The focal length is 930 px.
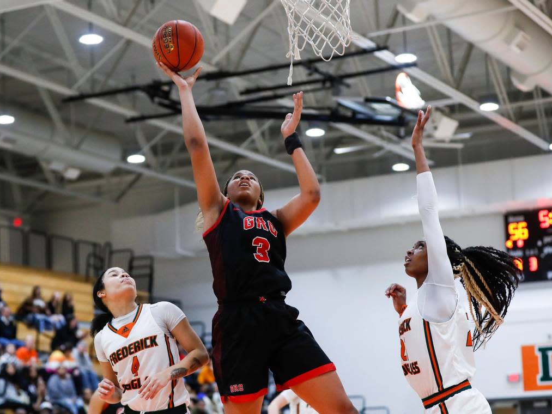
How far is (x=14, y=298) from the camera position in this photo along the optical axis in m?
19.5

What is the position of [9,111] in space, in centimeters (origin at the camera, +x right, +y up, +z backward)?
(-485, 173, -1697)

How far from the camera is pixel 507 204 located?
18762mm

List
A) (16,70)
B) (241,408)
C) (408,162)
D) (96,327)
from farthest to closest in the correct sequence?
1. (408,162)
2. (16,70)
3. (96,327)
4. (241,408)

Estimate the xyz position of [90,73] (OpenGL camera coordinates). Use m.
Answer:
(-2.87, 2.07, -14.45)

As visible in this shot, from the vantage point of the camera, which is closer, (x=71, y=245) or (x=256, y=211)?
(x=256, y=211)

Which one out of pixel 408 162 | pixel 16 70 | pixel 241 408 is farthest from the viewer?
pixel 408 162

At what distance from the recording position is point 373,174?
21467 mm

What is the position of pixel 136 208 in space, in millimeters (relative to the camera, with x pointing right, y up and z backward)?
(-3552, -49, -23753)

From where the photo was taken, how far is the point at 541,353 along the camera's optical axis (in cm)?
1826

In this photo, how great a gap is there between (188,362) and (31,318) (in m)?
13.6

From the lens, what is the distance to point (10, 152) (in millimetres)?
21787

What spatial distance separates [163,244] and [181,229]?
0.67 m

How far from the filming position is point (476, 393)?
4.44m

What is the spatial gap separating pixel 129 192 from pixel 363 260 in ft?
21.8

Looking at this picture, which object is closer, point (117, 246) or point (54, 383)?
point (54, 383)

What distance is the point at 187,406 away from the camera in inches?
211

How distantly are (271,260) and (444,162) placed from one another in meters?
16.4

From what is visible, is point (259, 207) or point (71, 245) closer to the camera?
point (259, 207)

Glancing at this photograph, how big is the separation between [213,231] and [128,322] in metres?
1.19

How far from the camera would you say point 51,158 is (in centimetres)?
1818

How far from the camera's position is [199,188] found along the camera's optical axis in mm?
4551

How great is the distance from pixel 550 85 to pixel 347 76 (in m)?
3.09
